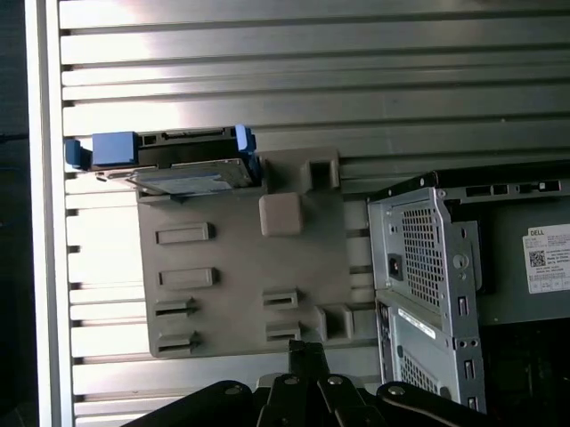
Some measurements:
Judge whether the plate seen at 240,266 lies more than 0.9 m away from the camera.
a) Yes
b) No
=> b)
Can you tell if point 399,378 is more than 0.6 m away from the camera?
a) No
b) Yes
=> a)
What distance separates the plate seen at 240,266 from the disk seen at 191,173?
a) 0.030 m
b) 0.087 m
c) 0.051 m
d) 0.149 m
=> d)
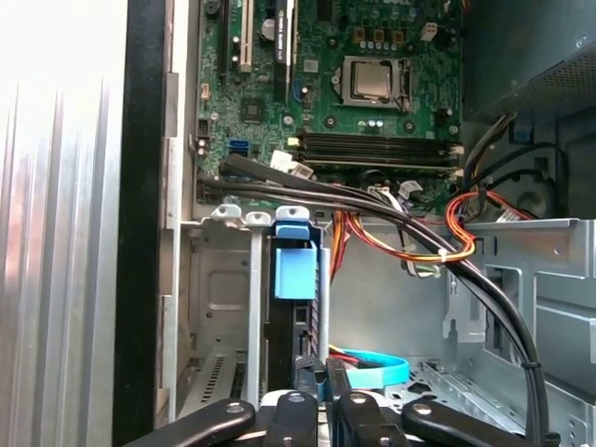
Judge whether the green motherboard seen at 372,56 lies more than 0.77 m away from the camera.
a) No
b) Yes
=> a)
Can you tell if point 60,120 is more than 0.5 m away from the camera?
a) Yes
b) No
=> b)
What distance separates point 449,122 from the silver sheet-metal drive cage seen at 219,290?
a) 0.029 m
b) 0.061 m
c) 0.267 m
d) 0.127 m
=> c)
